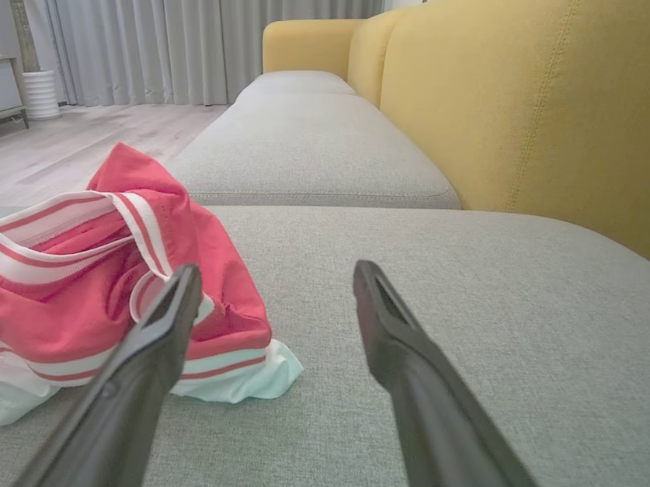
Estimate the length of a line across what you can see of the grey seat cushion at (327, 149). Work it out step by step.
Actual size: about 50.2 cm
Edges: (186, 147), (420, 151)
Size in the image = sqrt((420 - 186)^2 + (151 - 147)^2) = 234 px
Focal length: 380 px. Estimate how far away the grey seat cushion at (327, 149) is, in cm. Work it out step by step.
Distance from the camera = focal length * actual size / size in the image = 380 * 50.2 / 234 = 81.5 cm
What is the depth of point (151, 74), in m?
3.627
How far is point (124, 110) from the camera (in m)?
3.463
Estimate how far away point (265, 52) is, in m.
2.747
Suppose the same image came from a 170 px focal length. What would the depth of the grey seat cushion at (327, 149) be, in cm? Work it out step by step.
Distance from the camera = focal length * actual size / size in the image = 170 * 50.2 / 234 = 36.5 cm
